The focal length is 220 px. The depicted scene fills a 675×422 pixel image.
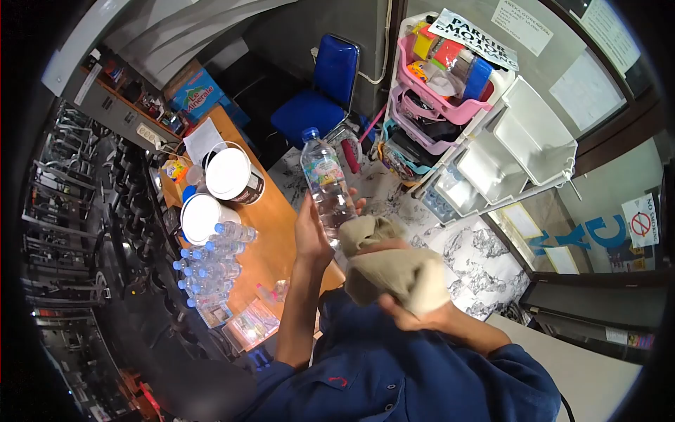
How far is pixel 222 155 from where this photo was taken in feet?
2.291

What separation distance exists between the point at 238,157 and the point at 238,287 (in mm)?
560

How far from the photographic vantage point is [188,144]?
1.006 m

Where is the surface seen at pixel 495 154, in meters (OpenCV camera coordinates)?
(0.999, -0.394, 1.183)

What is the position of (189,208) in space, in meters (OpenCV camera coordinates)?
(-0.631, -0.018, 0.704)

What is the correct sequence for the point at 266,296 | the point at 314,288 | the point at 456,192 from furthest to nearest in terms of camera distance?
the point at 456,192 > the point at 266,296 > the point at 314,288

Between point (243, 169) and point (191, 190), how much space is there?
0.363 meters

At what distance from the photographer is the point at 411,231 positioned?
164.1 centimetres

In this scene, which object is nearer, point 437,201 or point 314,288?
point 314,288

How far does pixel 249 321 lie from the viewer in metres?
0.794

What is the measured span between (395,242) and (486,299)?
1.905 m

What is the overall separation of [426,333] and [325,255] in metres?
0.247

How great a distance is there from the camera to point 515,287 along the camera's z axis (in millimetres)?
1556

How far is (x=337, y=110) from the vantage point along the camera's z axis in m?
1.375

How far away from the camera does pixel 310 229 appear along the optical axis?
0.378 m

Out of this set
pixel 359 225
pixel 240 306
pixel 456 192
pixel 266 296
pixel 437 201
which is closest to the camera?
pixel 359 225

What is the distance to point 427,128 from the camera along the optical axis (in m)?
0.921

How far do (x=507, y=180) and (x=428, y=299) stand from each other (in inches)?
41.27

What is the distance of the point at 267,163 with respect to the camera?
1.755 metres

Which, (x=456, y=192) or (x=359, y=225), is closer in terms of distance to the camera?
(x=359, y=225)

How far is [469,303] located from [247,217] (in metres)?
1.778

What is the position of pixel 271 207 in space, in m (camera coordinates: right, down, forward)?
(-0.317, -0.021, 0.873)

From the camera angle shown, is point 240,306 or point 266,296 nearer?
point 266,296
